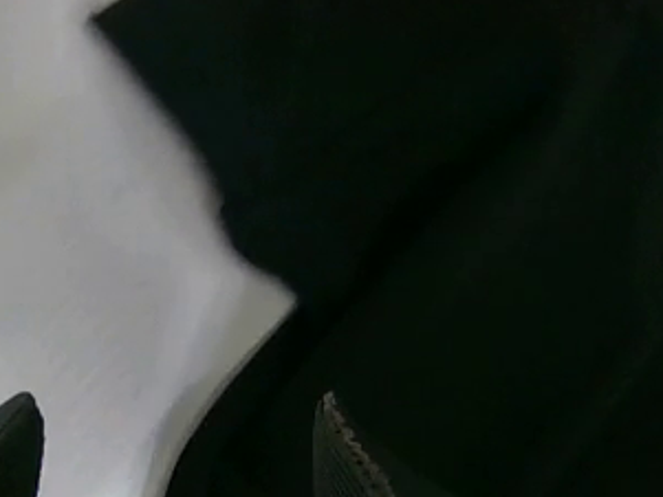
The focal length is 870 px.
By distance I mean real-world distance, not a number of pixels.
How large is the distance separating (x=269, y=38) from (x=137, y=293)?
7.9cm

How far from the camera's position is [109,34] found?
0.223m

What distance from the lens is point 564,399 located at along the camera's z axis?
0.955 ft

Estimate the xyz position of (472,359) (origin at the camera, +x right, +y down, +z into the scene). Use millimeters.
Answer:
(43, 35, 277)

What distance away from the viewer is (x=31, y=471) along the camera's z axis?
0.129 m

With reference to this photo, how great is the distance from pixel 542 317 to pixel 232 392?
4.25 inches

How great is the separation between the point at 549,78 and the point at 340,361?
109 millimetres

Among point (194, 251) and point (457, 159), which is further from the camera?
point (457, 159)

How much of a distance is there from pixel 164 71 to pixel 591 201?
0.485 ft

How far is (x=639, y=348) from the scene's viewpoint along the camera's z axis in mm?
310

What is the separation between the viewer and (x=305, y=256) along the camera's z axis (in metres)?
0.250

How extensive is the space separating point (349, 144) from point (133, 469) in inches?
4.38

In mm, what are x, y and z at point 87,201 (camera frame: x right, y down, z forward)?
(-65, -13, 225)

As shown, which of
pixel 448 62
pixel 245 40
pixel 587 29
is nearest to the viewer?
pixel 245 40

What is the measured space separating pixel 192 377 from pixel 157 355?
13 millimetres

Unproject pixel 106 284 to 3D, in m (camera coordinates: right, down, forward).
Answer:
(-0.061, 0.010, 0.229)

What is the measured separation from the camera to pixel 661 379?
31.6 centimetres

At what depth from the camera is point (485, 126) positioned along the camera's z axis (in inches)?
10.75

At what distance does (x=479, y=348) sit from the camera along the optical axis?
0.913ft

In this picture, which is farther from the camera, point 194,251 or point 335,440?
point 194,251

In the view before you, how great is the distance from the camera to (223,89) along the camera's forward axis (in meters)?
0.237

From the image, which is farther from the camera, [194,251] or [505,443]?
[505,443]

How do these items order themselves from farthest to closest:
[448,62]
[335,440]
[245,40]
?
[448,62], [245,40], [335,440]
